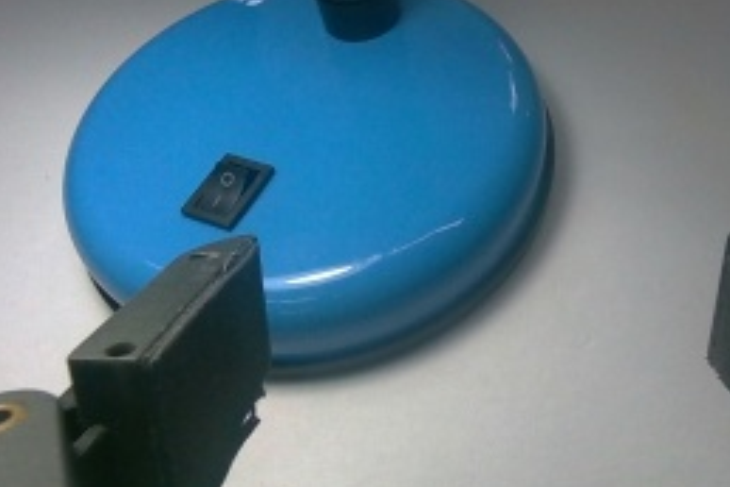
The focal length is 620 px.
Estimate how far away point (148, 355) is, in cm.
6.7
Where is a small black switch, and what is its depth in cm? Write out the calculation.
Pixel: (227, 191)
Edge pixels: (206, 219), (249, 163)
Size in the image = sqrt((249 - 206)**2 + (219 - 163)**2) = 71 px
True size ~ 1.8 cm
Depth = focal length * true size / size in the image = 620 * 1.8 / 71 = 15.7 cm
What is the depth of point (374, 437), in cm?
14.4
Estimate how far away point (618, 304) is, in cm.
15.9
